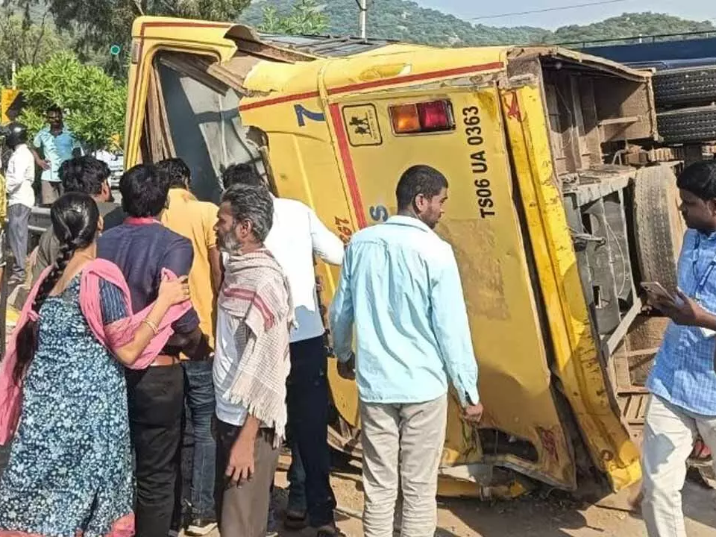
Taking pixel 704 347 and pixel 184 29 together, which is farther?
pixel 184 29

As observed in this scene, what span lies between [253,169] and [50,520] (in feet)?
5.73

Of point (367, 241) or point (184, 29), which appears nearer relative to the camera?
point (367, 241)

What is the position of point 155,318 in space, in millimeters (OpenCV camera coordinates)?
(-708, 173, 3016)

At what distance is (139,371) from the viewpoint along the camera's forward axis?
3.33 meters

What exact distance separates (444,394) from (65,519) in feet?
4.59

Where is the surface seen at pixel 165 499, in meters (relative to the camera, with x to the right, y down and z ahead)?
(-0.79, 0.94, 3.52)

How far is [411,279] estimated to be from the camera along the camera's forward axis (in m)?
3.07

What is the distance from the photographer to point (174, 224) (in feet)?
12.5

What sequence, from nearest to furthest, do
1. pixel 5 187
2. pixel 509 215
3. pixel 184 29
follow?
pixel 509 215 < pixel 184 29 < pixel 5 187

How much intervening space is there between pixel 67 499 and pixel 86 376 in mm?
427

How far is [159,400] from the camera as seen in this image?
337 cm

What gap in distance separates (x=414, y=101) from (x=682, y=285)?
128 cm

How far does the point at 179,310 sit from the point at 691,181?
6.20 feet

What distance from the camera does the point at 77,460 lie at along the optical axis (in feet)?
9.69

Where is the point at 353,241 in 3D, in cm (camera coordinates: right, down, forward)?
(-2, -10, 324)

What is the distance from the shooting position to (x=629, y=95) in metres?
4.45

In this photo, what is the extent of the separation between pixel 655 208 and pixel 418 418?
1.55m

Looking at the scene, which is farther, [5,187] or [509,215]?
[5,187]

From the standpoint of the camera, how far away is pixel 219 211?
123 inches

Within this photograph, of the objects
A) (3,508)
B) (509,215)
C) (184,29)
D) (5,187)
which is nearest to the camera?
(3,508)

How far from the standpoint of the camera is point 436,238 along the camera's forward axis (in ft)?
10.2

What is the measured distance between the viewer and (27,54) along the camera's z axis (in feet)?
164
